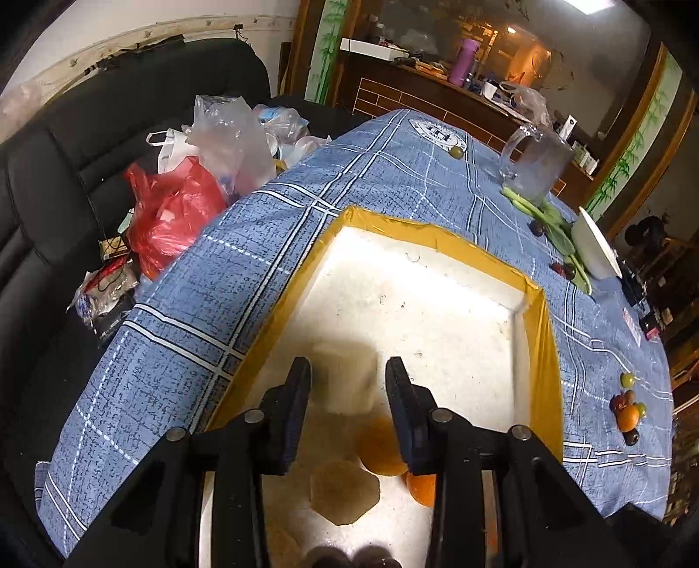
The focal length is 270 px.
Q1. the point at (161,295) or the point at (332,468) nearer to camera
1) the point at (161,295)
2) the point at (332,468)
A1. 2)

Q2. Depth of the point at (312,324) from the viewer?
1) 71.8 cm
2) 17.0 cm
3) 44.5 cm
4) 27.5 cm
A2. 2)

Q3. i need the depth for the point at (177,153)
1) 48.1 cm
2) 313.4 cm
3) 89.8 cm
4) 167.8 cm
A3. 1)

Q4. please estimate depth for the point at (144,187)
1) 35.6 cm
2) 58.6 cm
3) 21.6 cm
A4. 1)

Q5. What distance separates the point at (325,195) from the camera?
1) 38.4 cm
2) 22.9 cm
3) 64.3 cm
4) 13.7 cm
A5. 2)

Q6. How far is the point at (137,277) from me, looking through this camera?
1) 84.2 cm
2) 46.2 cm
A6. 2)

Q7. Using depth, how far is the point at (177,153) from the point at (144,187)?
1) 4.8 cm
2) 38.3 cm
3) 19.2 cm
4) 9.7 cm
A7. 3)

